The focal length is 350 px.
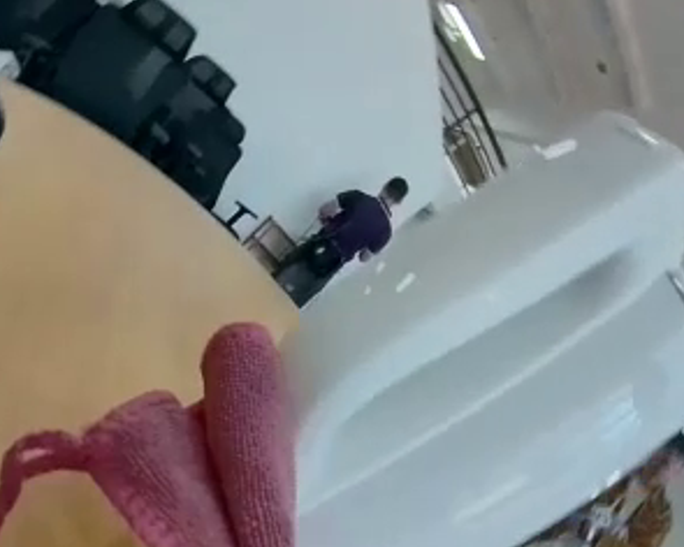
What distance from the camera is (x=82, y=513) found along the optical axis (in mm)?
97

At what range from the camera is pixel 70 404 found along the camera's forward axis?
0.133 m

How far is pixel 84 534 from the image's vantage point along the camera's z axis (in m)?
0.091

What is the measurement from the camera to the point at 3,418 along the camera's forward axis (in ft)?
0.313

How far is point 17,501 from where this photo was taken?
75mm

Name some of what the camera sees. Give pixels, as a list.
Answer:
- kettle (515, 346)

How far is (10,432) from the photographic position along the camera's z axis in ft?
0.308

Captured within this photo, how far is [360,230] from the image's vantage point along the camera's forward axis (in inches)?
102.41
